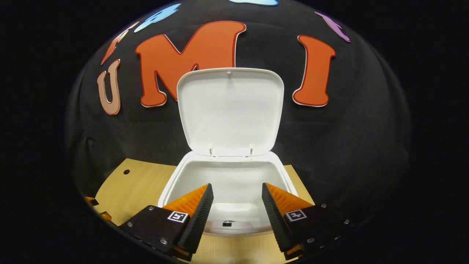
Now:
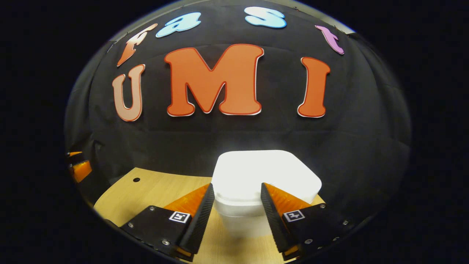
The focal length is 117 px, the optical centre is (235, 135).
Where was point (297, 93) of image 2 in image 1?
[292, 76]
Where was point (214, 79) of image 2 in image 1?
[184, 62]
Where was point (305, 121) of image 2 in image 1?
[302, 110]
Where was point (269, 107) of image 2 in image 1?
hidden
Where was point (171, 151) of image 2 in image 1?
[153, 142]
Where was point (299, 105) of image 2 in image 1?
[295, 91]
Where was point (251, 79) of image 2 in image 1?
[230, 58]
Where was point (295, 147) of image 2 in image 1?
[289, 139]
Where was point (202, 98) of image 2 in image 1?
[173, 85]
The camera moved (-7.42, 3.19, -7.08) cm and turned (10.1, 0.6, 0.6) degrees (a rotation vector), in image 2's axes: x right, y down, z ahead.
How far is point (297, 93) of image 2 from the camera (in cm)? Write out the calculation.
Match in image 1: (292, 76)
Lens distortion: too large to triangulate
Estimated depth ≈ 38.0 cm
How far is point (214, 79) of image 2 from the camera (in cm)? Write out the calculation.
Match in image 1: (184, 62)
Lens distortion: too large to triangulate
Estimated depth ≈ 34.8 cm
